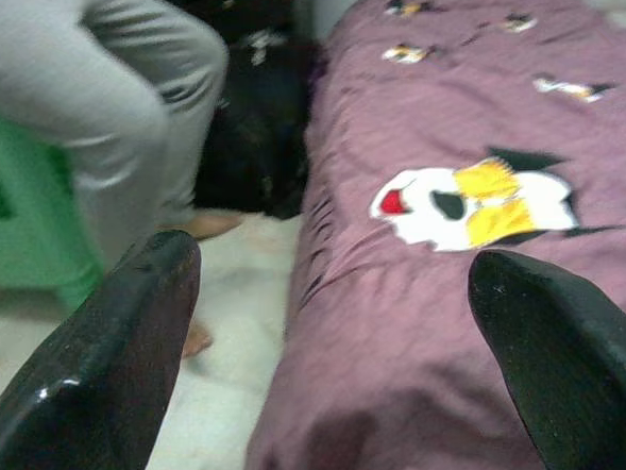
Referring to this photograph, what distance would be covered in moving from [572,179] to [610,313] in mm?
418

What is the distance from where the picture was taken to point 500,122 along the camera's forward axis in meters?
0.585

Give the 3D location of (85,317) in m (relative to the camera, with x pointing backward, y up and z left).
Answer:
(-0.065, -0.012, 0.034)

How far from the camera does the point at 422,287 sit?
306mm

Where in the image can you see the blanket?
[467, 297]

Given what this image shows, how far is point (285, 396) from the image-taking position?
0.998ft

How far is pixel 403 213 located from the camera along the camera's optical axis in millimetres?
411

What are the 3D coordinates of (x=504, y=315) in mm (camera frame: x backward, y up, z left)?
(-89, -16, -39)

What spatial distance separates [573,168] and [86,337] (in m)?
0.475

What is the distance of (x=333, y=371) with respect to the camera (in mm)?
285

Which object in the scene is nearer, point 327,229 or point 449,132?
point 327,229

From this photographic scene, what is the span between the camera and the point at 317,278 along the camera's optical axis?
380 mm

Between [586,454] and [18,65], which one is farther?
[18,65]

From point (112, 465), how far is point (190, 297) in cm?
3.9

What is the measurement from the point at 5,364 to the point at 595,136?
1.070 m

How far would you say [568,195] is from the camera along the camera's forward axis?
41.4cm

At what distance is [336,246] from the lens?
395 mm

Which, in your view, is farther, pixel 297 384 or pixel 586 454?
pixel 297 384
